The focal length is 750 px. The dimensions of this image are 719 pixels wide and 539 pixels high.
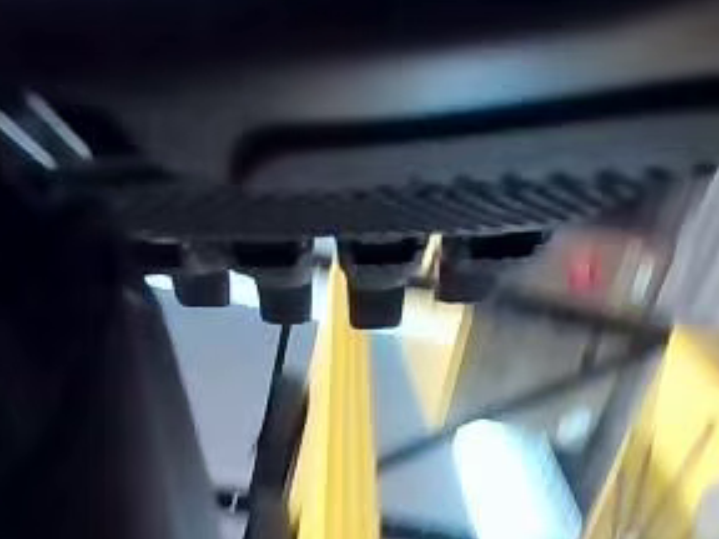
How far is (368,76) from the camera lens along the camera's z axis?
0.054 m

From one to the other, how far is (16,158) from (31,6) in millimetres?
10

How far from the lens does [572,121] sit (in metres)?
0.059

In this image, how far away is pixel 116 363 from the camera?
5.1cm

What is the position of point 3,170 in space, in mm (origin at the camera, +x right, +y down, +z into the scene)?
(-24, -7, 51)

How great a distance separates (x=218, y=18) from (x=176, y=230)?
2.5 cm

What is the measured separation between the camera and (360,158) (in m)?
0.061

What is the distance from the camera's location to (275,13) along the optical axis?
0.049 meters

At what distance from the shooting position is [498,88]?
2.17 inches

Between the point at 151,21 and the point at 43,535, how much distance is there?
34mm

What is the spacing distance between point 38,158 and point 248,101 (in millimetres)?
15

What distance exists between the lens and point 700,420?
94.2cm

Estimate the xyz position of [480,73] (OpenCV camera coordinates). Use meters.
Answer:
(0.008, -0.013, 0.054)

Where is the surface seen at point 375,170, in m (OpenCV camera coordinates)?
(0.001, -0.008, 0.063)

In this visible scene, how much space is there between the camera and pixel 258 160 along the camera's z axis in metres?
0.060

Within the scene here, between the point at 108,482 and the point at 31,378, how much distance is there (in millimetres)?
11

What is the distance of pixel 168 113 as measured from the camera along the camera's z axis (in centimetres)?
5.3
